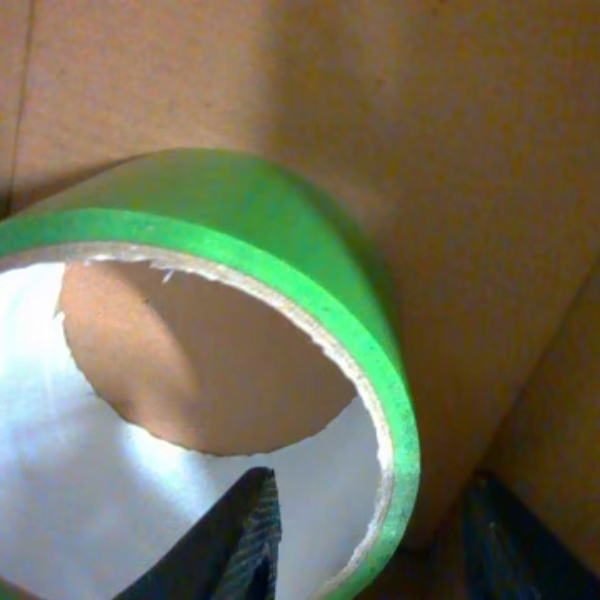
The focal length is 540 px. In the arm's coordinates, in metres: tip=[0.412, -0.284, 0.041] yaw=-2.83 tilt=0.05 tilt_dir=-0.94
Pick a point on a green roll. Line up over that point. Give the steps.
Green roll: at (149, 215)
Going straight down, the gripper lands at: (372, 493)
Offset right in the image ~ -0.026 m
Offset up in the image ~ 0.052 m
Image right, in the arm's axes = (cos(yaw), sin(yaw)) = (cos(-2.83), sin(-2.83)) = (-0.952, -0.307)
Image up, in the arm's axes = (-sin(yaw), cos(yaw)) = (0.307, -0.952)
Move = offset right * image right + offset up * image up = -0.026 * (-0.952, -0.307) + 0.052 * (0.307, -0.952) = (0.041, -0.042) m
Target = tip + move = (0.412, -0.284) + (0.041, -0.042) = (0.453, -0.326) m
Distance to move = sqrt(0.041**2 + (-0.042)**2) = 0.059 m
Lined up before moving (within 0.02 m)? 0.059 >= 0.02, so no
